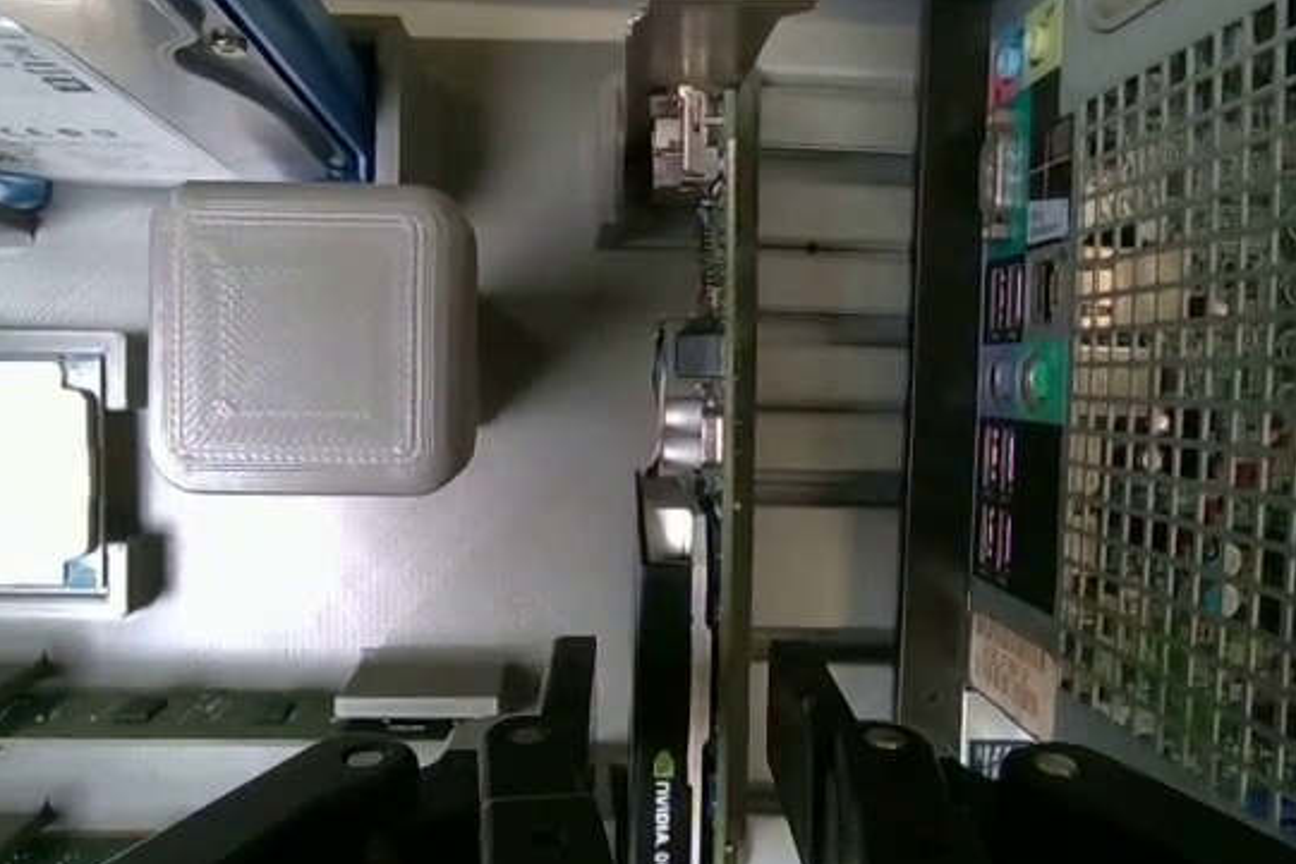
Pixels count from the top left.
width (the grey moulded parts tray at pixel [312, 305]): 2.9 cm.
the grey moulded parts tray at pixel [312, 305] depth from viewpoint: 8.4 cm.
